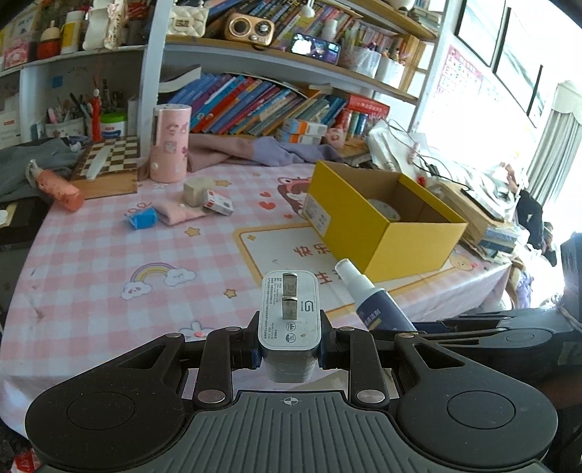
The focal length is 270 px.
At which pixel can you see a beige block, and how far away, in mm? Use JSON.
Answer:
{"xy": [194, 191], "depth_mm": 435}

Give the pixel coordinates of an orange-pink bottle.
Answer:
(58, 187)

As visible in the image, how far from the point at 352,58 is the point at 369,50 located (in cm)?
6.0

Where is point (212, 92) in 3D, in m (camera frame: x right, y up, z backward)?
(-0.227, 0.449, -0.654)

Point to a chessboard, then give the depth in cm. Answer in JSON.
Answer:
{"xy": [108, 162], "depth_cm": 45.1}

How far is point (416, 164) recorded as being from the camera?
0.780 meters

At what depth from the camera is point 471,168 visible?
5.220ft

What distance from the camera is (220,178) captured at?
23.15 inches

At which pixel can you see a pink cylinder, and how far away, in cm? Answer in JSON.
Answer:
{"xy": [170, 144], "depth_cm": 47.2}

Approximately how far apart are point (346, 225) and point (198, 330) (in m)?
0.264

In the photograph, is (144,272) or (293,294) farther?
(144,272)

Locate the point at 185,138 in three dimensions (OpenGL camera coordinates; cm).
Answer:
(-21.9, 23.0, -49.3)

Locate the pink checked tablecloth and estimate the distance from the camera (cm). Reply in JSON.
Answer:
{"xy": [108, 254], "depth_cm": 32.4}

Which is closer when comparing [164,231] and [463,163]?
[164,231]

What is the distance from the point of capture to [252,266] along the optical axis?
1.258 ft

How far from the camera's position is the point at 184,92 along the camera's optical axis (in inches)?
24.42

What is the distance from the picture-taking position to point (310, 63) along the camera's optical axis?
0.650m

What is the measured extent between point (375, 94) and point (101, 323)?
50.66 inches

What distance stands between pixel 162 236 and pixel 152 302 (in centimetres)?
13.1

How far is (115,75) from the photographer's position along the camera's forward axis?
23.75 inches

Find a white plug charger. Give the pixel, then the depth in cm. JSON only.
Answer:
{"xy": [288, 309], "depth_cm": 10.6}

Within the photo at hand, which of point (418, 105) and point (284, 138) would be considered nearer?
point (284, 138)

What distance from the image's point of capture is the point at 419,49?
756 mm
